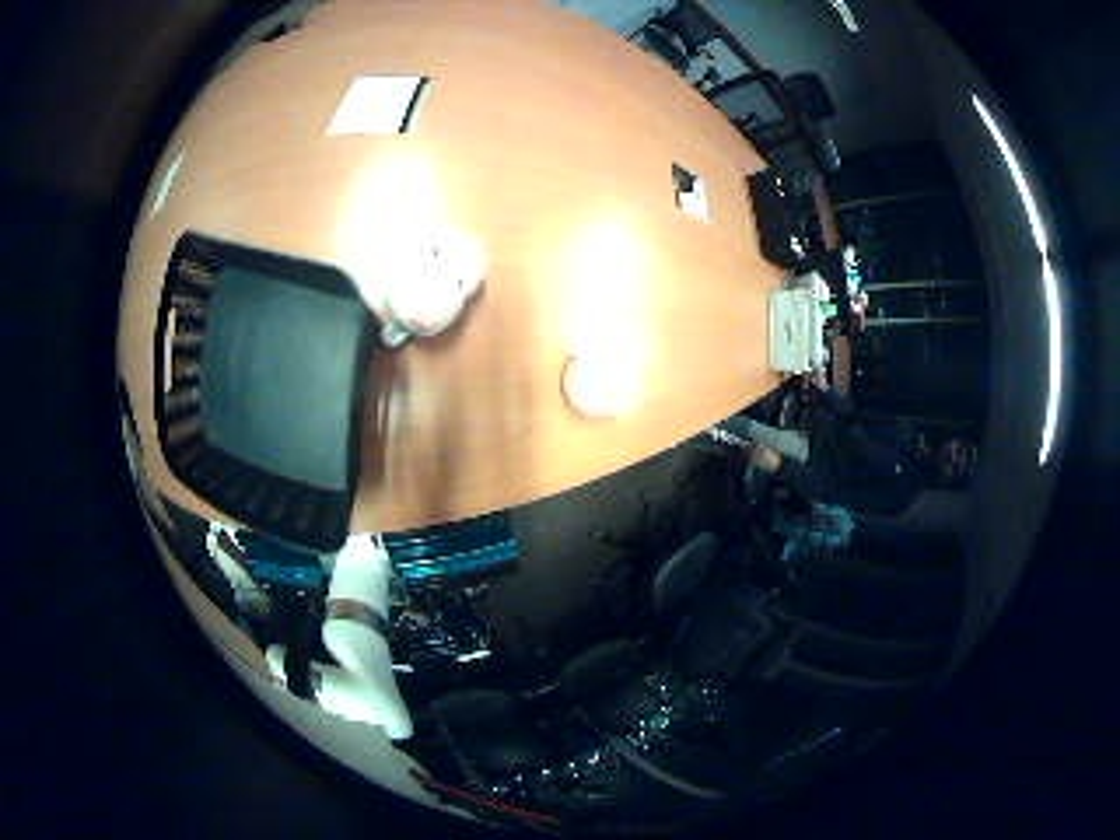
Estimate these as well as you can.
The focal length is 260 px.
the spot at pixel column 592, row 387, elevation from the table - 0.096 meters
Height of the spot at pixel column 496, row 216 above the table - 0.000 meters
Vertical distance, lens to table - 0.404 meters
